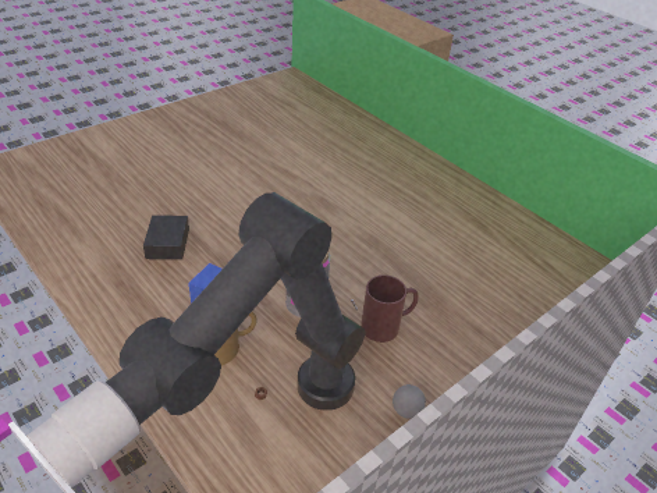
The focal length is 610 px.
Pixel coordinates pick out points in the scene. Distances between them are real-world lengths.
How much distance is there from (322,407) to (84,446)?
1.664 ft

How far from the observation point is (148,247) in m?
1.296

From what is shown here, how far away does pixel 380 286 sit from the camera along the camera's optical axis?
118.4 cm

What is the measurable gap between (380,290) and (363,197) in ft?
1.327

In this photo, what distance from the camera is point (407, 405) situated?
1.022 m

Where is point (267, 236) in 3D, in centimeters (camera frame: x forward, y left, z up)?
(71.9, 7.1, 1.2)

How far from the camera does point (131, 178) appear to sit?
1535 millimetres

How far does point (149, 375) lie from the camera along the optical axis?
66.2 centimetres

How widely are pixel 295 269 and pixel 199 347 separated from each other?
14.1 centimetres

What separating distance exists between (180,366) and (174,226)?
73.2 cm

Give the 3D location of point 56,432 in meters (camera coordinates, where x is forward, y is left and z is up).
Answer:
(0.604, 0.266, -0.182)

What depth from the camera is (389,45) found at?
1.691 m

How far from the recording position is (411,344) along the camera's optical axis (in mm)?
1182

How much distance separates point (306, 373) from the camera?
42.26 inches

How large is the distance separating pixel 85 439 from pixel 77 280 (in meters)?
0.719

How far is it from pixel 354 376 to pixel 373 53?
103.7 cm

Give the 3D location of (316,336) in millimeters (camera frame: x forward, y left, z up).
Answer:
(942, 18, -139)

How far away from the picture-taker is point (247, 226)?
73.5cm
